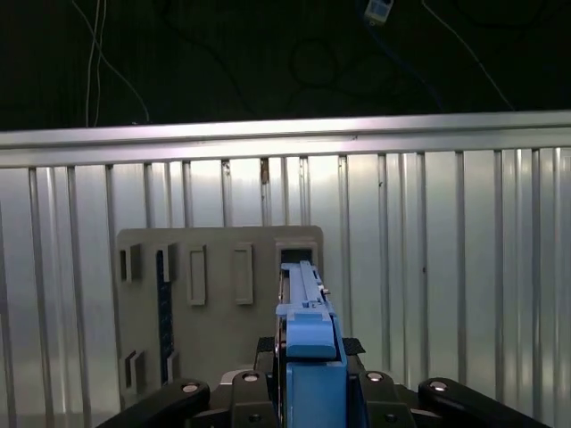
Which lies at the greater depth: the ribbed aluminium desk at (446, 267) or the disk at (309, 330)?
The ribbed aluminium desk.
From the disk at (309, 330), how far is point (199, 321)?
25.7 cm.
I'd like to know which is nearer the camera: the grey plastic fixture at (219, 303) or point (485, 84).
The grey plastic fixture at (219, 303).
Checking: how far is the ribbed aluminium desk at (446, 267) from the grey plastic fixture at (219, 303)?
23.6 cm.
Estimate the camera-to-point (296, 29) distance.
109.9 cm.
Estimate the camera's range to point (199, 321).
35.8 cm.
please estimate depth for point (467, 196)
36.0 cm.
